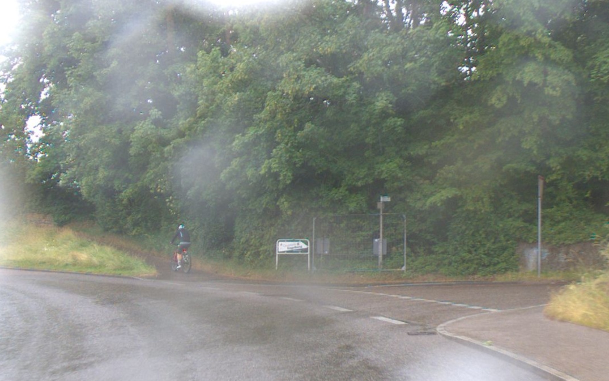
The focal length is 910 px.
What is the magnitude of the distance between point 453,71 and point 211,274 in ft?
37.9

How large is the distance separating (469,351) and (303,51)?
20426mm

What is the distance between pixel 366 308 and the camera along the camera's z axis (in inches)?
773

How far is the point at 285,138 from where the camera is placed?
99.4 feet

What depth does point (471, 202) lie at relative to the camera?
28.5 m

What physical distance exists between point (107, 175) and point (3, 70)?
14.0 m

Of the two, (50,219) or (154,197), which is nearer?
(154,197)

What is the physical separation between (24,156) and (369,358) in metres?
48.7

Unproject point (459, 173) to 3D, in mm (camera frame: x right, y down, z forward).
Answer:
(4971, -529, 29250)

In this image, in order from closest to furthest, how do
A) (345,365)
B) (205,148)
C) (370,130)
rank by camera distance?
(345,365) → (370,130) → (205,148)

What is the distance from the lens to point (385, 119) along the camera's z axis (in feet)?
111

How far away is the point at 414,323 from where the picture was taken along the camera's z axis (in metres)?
16.2

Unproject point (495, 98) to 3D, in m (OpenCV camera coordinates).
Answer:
(5.76, -2.67, 27.41)

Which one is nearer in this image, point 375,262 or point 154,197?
point 375,262

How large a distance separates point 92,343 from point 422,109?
1973 centimetres

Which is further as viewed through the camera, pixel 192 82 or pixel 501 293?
pixel 192 82

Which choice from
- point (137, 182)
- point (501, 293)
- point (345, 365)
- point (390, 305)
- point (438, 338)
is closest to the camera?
point (345, 365)

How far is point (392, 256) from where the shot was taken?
101 feet

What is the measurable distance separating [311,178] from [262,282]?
5.08 metres

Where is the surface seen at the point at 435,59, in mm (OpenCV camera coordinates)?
(4183, -3990, 29212)

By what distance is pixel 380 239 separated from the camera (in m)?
30.4

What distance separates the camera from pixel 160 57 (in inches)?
2063

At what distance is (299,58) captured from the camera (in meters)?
31.6
